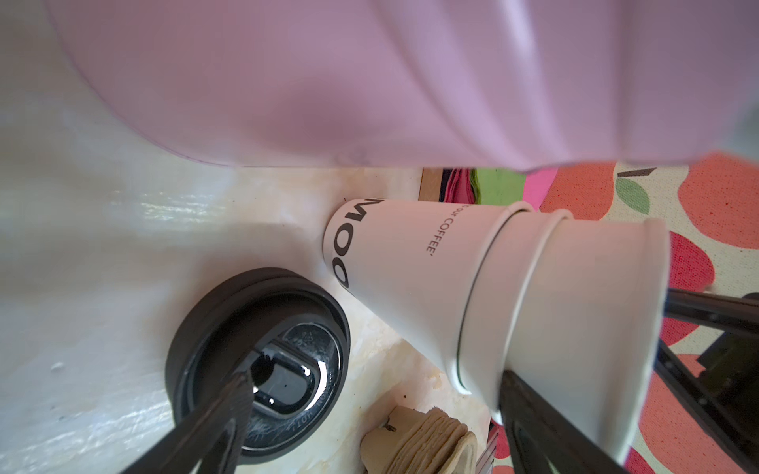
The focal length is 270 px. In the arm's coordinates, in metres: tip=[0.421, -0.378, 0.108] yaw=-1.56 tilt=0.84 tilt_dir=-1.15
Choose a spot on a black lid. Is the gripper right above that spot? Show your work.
Black lid: at (267, 324)
Spot straight below the gripper: (295, 330)
Error right in the picture: about -0.014 m
Error up in the picture: about 0.007 m
Picture right, in the arm's axes = (cos(yaw), sin(yaw)) = (cos(-1.56), sin(-1.56)) = (0.011, -1.000)
Picture up, in the arm's axes = (-sin(yaw), cos(yaw)) = (1.000, 0.011)
Move = error right * picture right + error up * picture up = -0.014 * (0.011, -1.000) + 0.007 * (1.000, 0.011) = (0.007, 0.014) m
Goal = tip + move = (0.421, -0.378) + (0.007, 0.014) = (0.428, -0.364) m
Distance to move = sqrt(0.007^2 + 0.014^2) = 0.016 m
Lined up (within 0.02 m)? 0.016 < 0.02, so yes
